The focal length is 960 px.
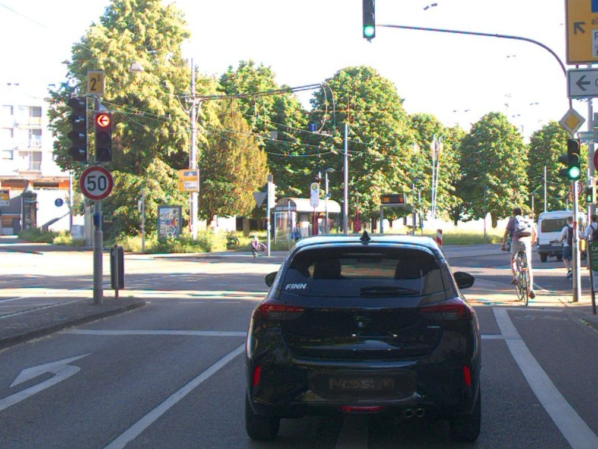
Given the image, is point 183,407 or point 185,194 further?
point 185,194

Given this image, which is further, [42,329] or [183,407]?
[42,329]

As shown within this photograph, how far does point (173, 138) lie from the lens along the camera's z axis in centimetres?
6016

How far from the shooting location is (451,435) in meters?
6.56

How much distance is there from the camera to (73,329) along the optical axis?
1419 cm

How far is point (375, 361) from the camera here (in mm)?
6362

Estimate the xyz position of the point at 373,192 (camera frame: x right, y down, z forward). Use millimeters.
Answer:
(5867, -2354, 75480)

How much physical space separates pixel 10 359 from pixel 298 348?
5.63 m

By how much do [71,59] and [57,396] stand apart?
179 ft

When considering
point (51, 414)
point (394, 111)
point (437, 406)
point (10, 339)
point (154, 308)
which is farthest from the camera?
point (394, 111)

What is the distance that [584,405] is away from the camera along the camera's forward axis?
8173 millimetres

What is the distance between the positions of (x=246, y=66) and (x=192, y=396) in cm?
6921

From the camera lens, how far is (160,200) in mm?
61559

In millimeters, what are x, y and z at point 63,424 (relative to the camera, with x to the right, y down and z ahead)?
(-1801, 1466, 7611)

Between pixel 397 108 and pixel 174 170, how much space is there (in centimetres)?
2153

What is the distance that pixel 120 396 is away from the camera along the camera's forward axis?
8.76 m

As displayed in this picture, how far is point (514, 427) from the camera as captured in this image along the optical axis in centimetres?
724

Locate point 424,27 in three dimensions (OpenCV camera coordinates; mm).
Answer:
(2648, -3949, 20052)

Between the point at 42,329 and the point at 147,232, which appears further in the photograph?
the point at 147,232

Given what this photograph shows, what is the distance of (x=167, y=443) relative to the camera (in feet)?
22.6

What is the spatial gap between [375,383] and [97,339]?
297 inches

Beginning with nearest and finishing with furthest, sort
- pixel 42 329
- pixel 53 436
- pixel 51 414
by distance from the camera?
pixel 53 436
pixel 51 414
pixel 42 329

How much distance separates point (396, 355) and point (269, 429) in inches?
42.2
